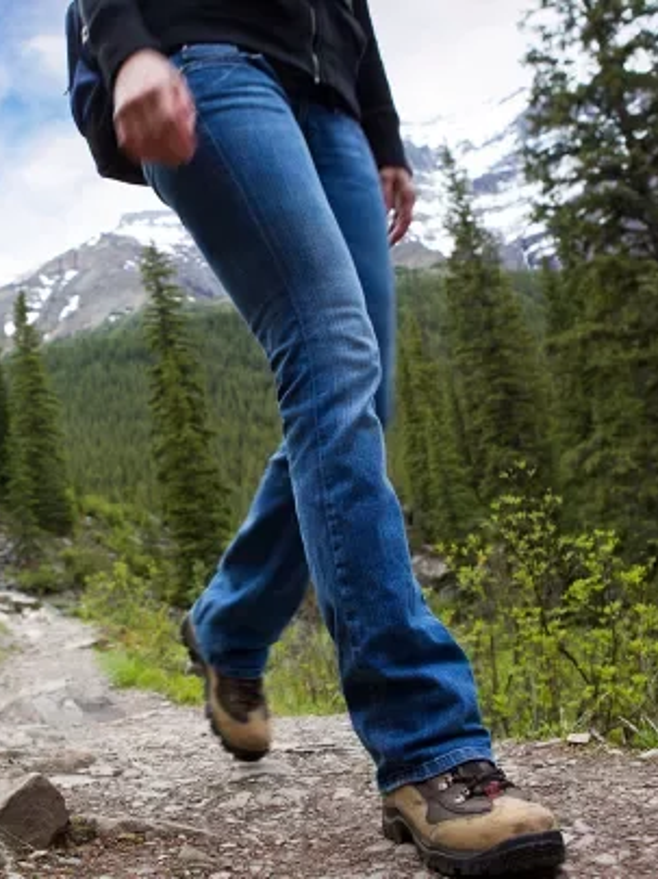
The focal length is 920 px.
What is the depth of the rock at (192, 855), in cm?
201.2
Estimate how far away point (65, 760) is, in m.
3.297
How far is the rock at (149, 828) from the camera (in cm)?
224.0
